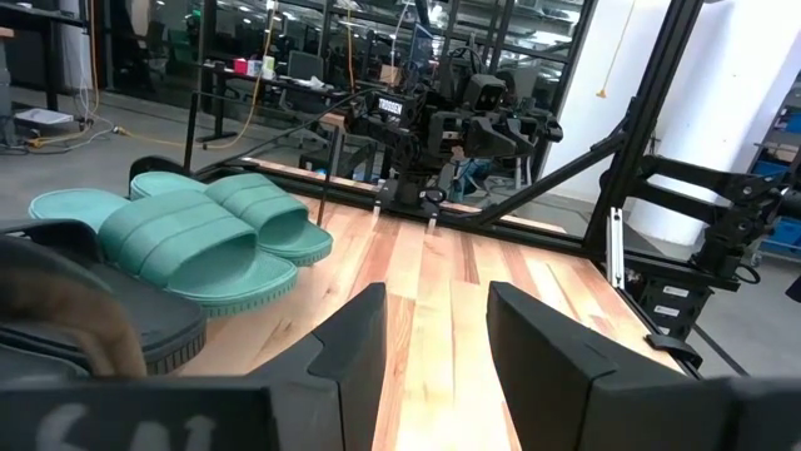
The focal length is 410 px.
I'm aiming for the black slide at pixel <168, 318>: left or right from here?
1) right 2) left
2
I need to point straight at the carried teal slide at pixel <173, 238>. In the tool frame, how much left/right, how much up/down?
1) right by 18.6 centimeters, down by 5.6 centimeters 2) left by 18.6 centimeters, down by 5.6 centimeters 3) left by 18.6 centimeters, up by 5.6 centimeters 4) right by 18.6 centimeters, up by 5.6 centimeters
2
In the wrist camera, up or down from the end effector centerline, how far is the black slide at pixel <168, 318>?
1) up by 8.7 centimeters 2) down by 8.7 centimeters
2
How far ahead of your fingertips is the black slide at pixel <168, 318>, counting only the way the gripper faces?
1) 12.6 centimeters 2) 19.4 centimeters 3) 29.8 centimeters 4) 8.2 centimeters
1
